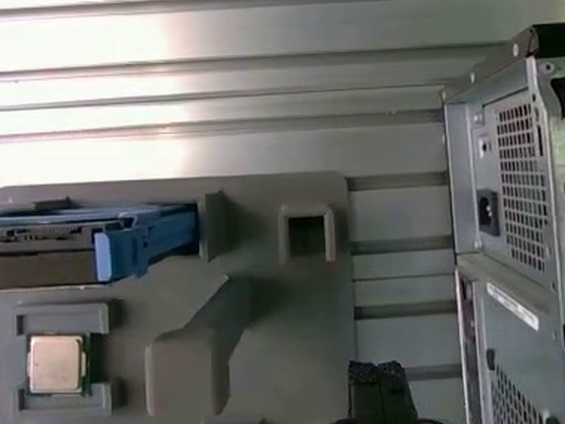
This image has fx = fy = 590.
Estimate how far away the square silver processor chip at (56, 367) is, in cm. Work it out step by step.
Actual size: about 3.3 cm
Opposite edges: (56, 335), (56, 393)
Apparent size = 393 - 335 = 58 px
Distance from the camera = focal length * actual size / apparent size = 590 * 3.3 / 58 = 33.6 cm
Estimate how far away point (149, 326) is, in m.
0.35
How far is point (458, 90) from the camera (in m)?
0.32
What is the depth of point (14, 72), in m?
0.36
